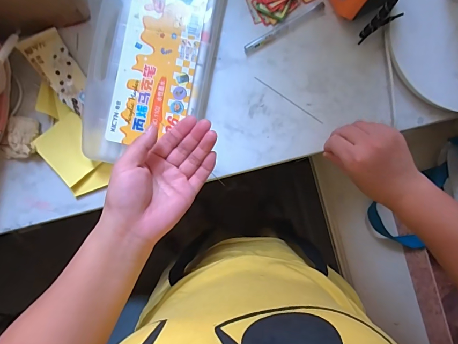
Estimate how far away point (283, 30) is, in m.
0.413
